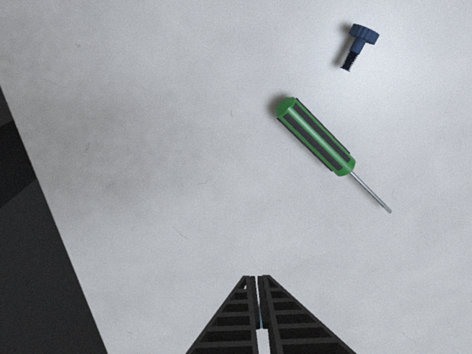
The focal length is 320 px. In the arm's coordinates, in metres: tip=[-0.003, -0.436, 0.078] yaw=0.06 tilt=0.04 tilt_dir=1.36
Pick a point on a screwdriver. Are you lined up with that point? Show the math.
Screwdriver: at (319, 141)
Going straight down, the gripper lands at: (240, 159)
Error right in the picture ≈ 0.058 m
Error up in the picture ≈ 0.022 m
Picture right, in the arm's axes = (cos(yaw), sin(yaw)) = (cos(0.06), sin(0.06)) = (0.998, 0.060)
Picture up, in the arm's axes = (-sin(yaw), cos(yaw)) = (-0.060, 0.998)
Move = error right * picture right + error up * picture up = 0.058 * (0.998, 0.060) + 0.022 * (-0.060, 0.998) = (0.057, 0.025) m
New position = tip + move = (-0.003, -0.436) + (0.057, 0.025) = (0.054, -0.411) m
Length of the move = sqrt(0.057^2 + 0.025^2) = 0.062 m
Lined up (within 0.02 m)? 0.062 >= 0.02, so no
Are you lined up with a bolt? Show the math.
Bolt: at (358, 43)
Going straight down, the gripper lands at: (240, 159)
Error right in the picture ≈ 0.080 m
Error up in the picture ≈ 0.088 m
Picture right, in the arm's axes = (cos(yaw), sin(yaw)) = (cos(0.06), sin(0.06)) = (0.998, 0.060)
Picture up, in the arm's axes = (-sin(yaw), cos(yaw)) = (-0.060, 0.998)
Move = error right * picture right + error up * picture up = 0.080 * (0.998, 0.060) + 0.088 * (-0.060, 0.998) = (0.075, 0.093) m
New position = tip + move = (-0.003, -0.436) + (0.075, 0.093) = (0.072, -0.343) m
Length of the move = sqrt(0.075^2 + 0.093^2) = 0.119 m
Lined up (within 0.02 m)? 0.119 >= 0.02, so no
